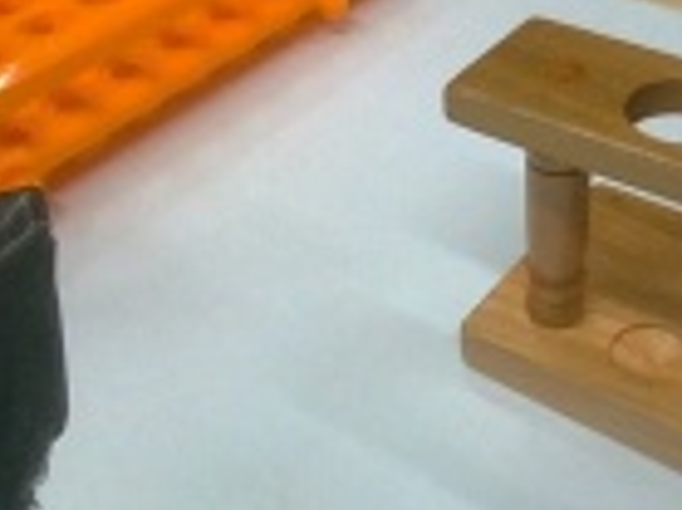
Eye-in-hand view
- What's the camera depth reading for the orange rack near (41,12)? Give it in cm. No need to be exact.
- 34 centimetres
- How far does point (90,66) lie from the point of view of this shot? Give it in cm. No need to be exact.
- 33 centimetres
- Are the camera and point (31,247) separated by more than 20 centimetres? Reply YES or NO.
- NO
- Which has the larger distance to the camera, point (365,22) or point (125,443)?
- Point (365,22)
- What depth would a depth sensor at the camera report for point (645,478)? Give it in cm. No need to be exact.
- 24 centimetres
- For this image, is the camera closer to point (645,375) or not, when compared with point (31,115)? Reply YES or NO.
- YES
